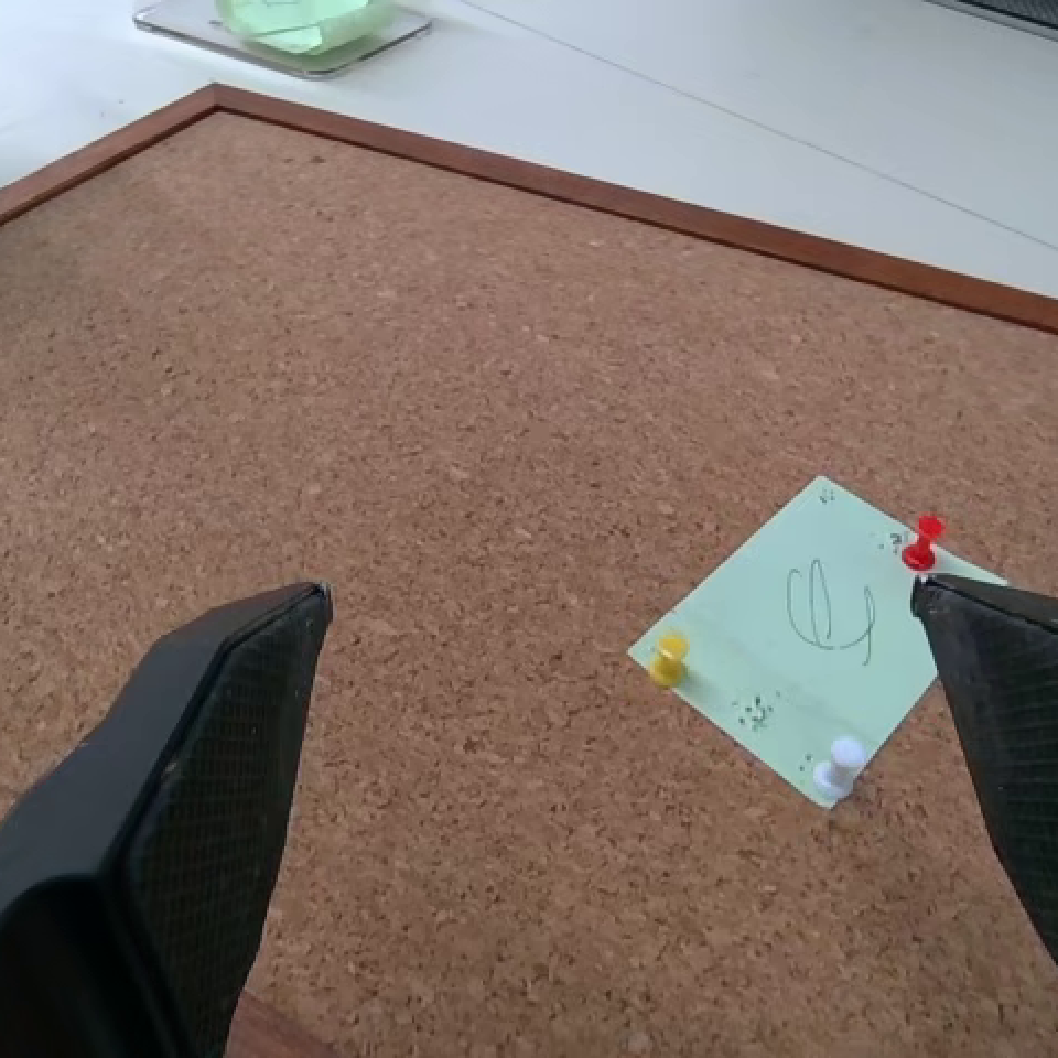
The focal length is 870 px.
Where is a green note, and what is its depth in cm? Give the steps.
Position in the image: (816, 638)
Edge pixels: (728, 560), (913, 706)
Apparent span = √((913 - 728)² + (706 - 560)²) = 236 px
Physical span ≈ 5.0 cm
Distance from the camera = focal length · physical span / apparent span = 870 · 5.0 / 236 = 18.4 cm
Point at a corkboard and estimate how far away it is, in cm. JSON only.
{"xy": [463, 444], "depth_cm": 22.6}
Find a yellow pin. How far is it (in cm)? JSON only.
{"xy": [666, 655], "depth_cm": 17.5}
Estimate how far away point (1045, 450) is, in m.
0.229
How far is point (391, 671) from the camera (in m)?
0.180
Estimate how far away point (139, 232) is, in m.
0.294
